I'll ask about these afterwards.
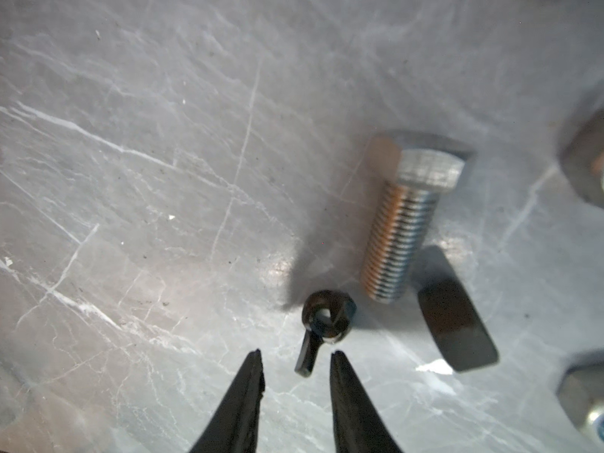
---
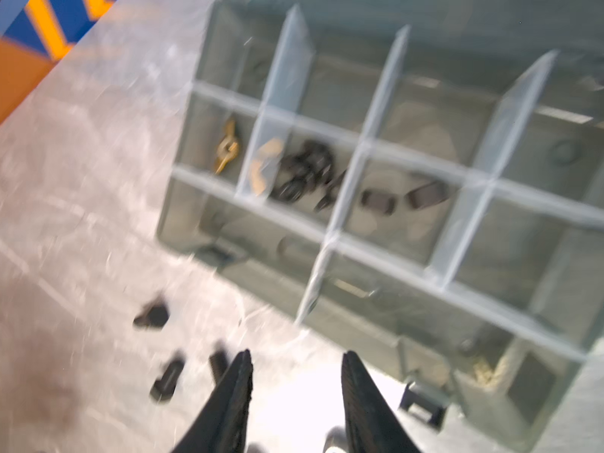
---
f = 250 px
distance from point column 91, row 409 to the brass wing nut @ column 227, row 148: 393 mm
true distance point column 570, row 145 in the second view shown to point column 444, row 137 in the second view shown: 74 mm
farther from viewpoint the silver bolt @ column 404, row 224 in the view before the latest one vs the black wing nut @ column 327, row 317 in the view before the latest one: the black wing nut
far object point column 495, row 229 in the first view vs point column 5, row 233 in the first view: point column 5, row 233 in the first view
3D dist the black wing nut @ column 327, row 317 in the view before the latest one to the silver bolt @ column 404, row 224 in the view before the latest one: 51 mm
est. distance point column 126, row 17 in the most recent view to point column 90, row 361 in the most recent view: 412 mm
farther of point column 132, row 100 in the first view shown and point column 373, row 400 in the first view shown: point column 373, row 400 in the first view shown
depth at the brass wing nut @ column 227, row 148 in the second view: 236 mm
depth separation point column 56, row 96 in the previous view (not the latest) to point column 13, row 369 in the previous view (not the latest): 100 mm
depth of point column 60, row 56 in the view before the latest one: 100 mm
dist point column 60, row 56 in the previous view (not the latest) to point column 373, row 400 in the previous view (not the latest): 193 mm
